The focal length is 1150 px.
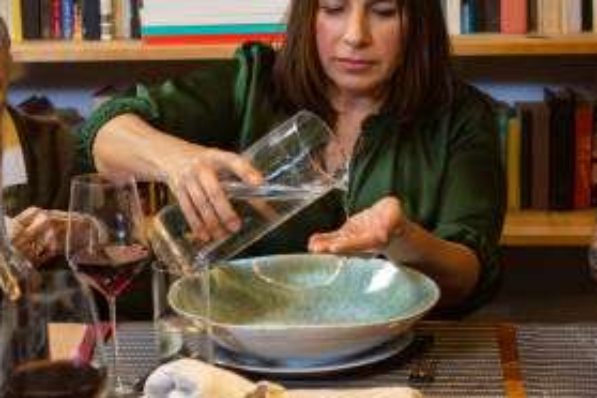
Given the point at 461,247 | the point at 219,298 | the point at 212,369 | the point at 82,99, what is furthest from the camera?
the point at 82,99

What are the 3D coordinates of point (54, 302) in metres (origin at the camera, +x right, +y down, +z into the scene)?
(-0.18, 0.08, 0.87)

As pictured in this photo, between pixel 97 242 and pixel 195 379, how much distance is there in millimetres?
217

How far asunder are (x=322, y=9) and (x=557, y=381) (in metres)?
0.87

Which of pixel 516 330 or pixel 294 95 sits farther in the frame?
pixel 294 95

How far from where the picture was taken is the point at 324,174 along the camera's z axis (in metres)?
1.29

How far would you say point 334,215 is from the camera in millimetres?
1975

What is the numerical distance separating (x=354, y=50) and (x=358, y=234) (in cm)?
59

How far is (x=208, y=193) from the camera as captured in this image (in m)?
1.27

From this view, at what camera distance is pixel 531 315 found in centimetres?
312

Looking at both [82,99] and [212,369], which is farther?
[82,99]

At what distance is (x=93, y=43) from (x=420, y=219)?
1.22 m

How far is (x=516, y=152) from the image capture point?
2.89m

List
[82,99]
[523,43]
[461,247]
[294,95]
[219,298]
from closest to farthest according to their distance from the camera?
[219,298]
[461,247]
[294,95]
[523,43]
[82,99]

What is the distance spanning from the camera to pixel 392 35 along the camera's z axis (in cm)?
189

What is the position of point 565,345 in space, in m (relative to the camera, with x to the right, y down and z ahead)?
(0.32, 0.18, 1.38)

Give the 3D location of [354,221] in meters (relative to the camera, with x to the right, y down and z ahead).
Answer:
(0.07, 0.03, 1.38)

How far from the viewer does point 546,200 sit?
9.55 feet

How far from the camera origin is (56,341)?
88 cm

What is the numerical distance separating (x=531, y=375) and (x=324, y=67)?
83 cm

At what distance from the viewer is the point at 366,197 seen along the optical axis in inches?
78.3

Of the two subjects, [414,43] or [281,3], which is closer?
[414,43]

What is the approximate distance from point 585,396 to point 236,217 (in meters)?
0.42
